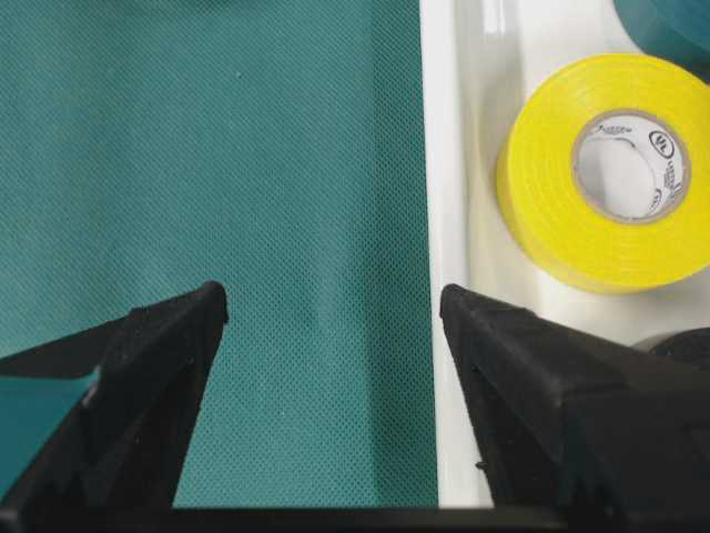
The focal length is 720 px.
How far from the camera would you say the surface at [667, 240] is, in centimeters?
21.3 cm.

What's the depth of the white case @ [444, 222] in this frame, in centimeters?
18.6 cm.

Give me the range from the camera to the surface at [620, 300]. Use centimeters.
22.9 cm.

